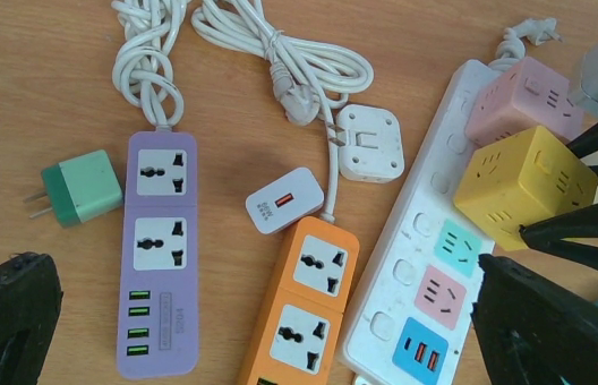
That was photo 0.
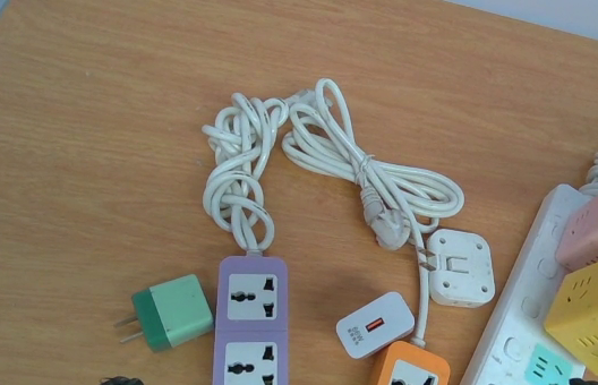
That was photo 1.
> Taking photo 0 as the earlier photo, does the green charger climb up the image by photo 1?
no
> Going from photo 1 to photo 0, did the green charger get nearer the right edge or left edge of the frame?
left edge
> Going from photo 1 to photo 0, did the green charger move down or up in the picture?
up
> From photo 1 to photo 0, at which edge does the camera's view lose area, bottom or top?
top
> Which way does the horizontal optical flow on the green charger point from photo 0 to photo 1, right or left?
right
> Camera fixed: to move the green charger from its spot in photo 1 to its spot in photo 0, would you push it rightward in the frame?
no
